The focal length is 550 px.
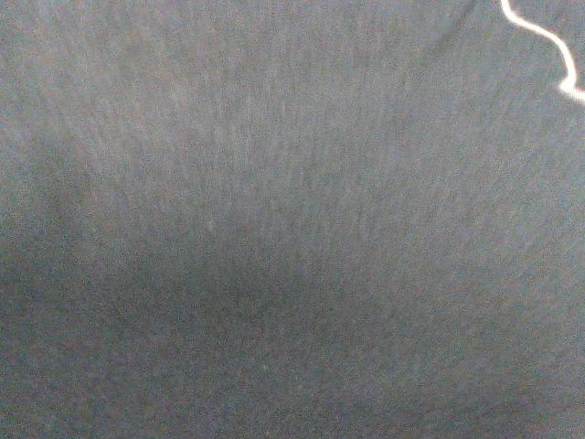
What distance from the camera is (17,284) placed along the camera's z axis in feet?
0.390

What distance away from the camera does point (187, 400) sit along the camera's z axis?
0.393 feet

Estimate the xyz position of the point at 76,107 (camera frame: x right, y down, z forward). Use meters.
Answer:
(-0.045, -0.024, 0.117)

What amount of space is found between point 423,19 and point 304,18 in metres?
0.024

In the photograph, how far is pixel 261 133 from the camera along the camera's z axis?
0.384 ft

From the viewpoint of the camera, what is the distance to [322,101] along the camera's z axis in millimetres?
116

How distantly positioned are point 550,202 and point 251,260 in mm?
64

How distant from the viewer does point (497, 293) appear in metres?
0.118

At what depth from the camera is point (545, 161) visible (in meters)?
0.116

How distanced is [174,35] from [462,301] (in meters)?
0.082

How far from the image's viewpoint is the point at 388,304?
0.388 feet

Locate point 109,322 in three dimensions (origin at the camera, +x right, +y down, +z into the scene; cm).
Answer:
(-3.9, 2.2, 11.9)

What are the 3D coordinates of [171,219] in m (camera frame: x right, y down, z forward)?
(-0.026, 0.000, 0.118)

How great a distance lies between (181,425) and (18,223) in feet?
0.181

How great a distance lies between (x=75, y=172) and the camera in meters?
0.118

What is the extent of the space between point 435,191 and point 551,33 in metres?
0.040

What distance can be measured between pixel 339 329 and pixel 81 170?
64mm

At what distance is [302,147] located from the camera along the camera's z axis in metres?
0.117
